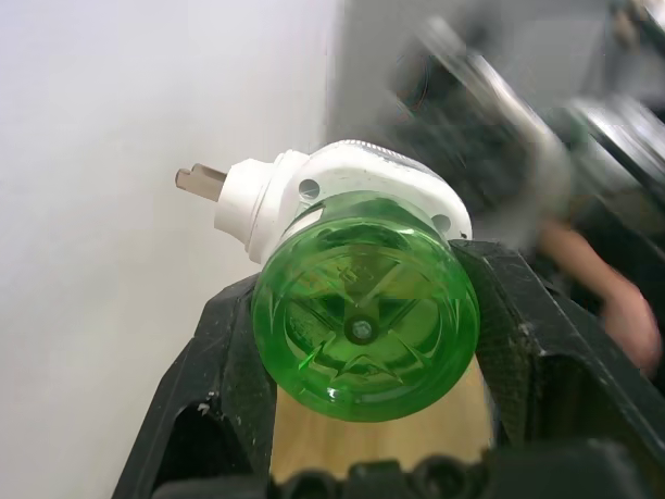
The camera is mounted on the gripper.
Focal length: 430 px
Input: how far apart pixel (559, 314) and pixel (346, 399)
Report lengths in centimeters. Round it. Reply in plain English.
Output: The estimated distance from pixel (346, 399) to pixel (559, 314) is 5 cm.
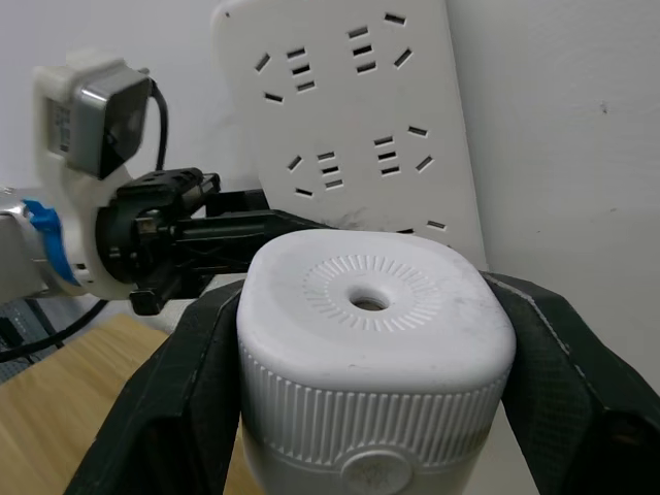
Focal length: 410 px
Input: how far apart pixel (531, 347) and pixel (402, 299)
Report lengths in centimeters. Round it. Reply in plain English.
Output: The estimated distance from pixel (402, 299) to pixel (531, 347) is 3 cm.
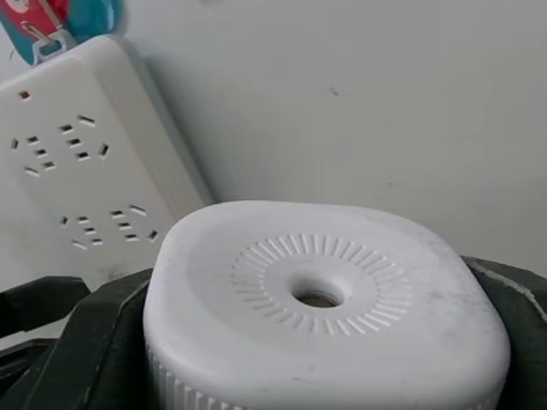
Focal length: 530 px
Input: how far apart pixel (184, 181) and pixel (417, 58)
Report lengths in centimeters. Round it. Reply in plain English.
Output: The estimated distance from pixel (417, 58) to pixel (184, 181) is 10 cm.
